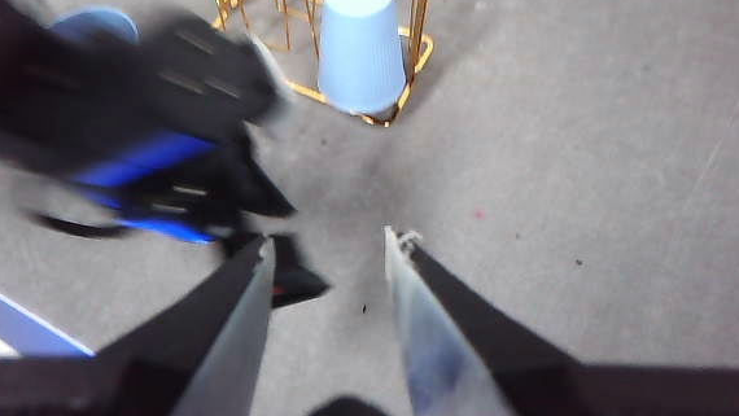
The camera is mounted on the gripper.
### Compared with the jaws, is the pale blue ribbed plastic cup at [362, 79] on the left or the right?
right

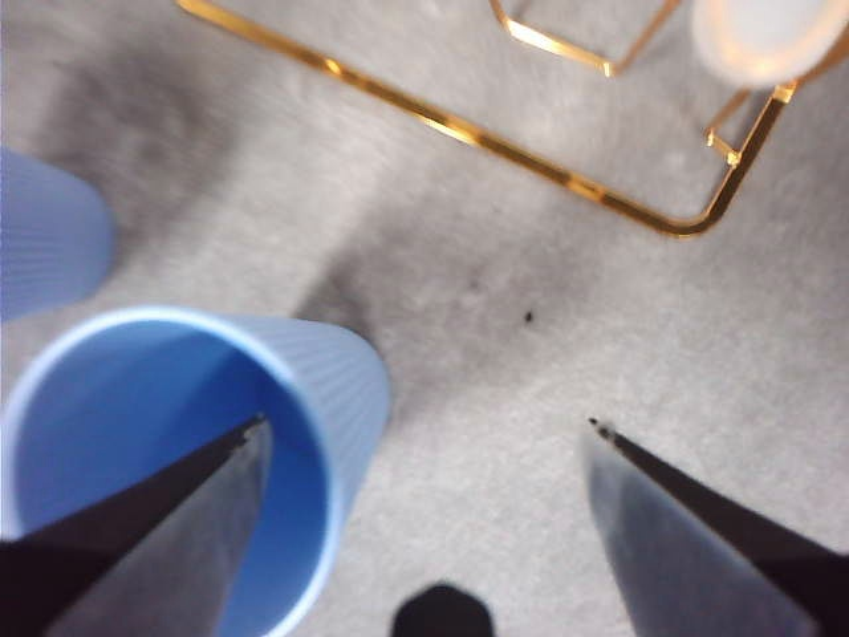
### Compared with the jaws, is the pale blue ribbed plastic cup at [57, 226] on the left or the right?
left

